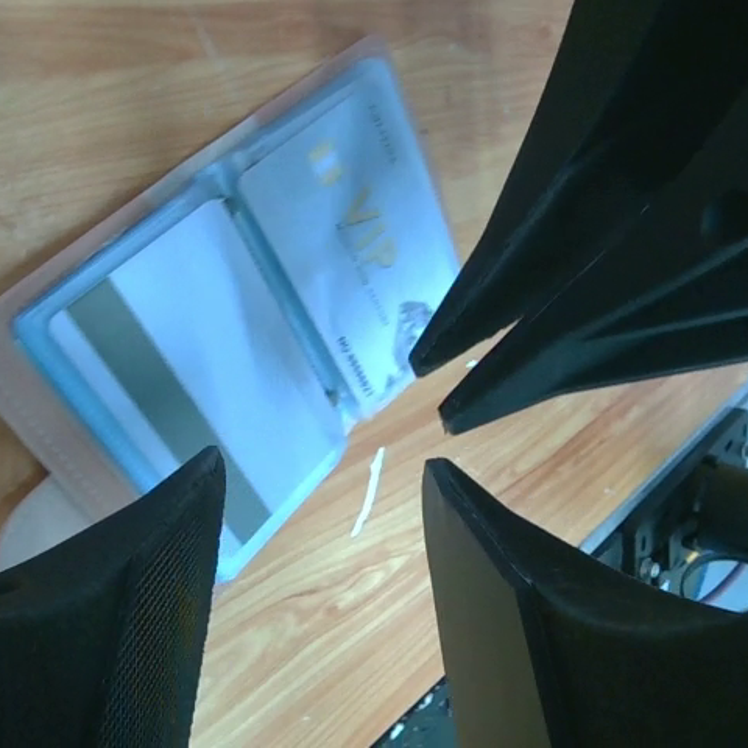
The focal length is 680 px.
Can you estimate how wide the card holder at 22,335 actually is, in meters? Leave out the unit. 0.095
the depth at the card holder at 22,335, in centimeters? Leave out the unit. 14.6
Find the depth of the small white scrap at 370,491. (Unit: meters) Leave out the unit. 0.248
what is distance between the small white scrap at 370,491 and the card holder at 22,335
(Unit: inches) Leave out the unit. 5.5
